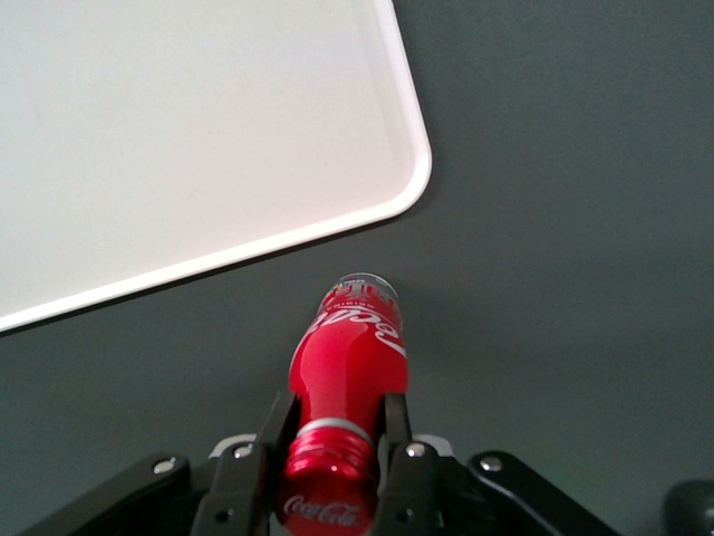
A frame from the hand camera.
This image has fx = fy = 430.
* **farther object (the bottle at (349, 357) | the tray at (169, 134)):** The tray
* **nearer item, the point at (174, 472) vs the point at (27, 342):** The point at (174, 472)
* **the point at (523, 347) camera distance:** 30.0 cm
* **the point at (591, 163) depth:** 27.7 cm
